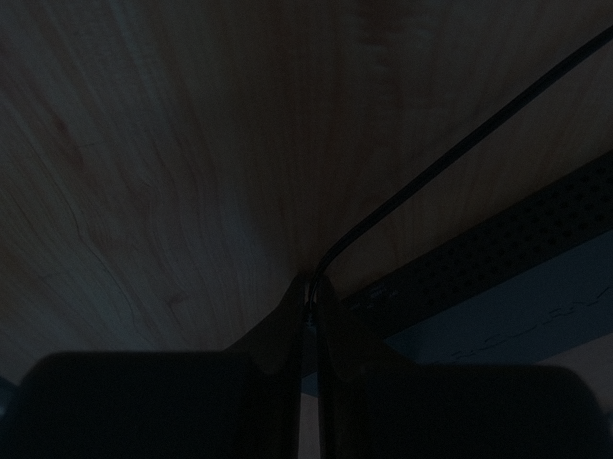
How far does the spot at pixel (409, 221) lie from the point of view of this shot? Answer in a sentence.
In camera coordinates, the spot at pixel (409, 221) has a depth of 134 mm.
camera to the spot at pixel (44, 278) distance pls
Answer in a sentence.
The spot at pixel (44, 278) sits 124 mm from the camera.
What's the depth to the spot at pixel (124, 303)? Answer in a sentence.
Seen from the camera, the spot at pixel (124, 303) lies at a depth of 140 mm.
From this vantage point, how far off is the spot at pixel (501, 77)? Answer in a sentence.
The depth of the spot at pixel (501, 77) is 98 mm.
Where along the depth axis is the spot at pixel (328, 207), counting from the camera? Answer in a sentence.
Along the camera's viewing axis, the spot at pixel (328, 207) is 122 mm out.
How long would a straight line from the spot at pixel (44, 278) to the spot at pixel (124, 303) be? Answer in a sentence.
The distance from the spot at pixel (44, 278) to the spot at pixel (124, 303) is 27 mm.
